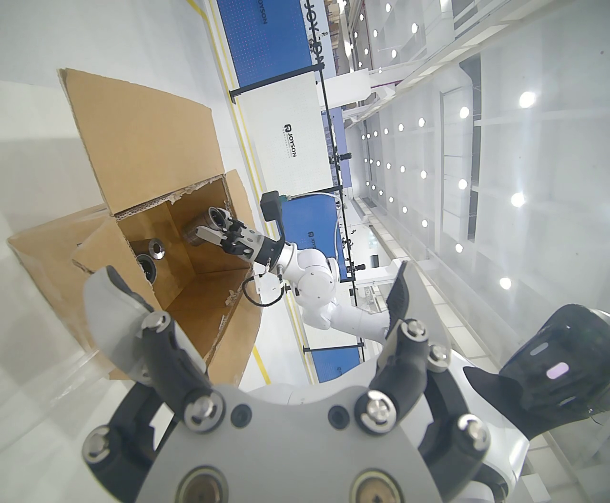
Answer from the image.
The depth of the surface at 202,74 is 7 ft.
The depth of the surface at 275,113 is 9 ft.
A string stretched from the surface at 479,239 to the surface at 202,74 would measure 20 ft.
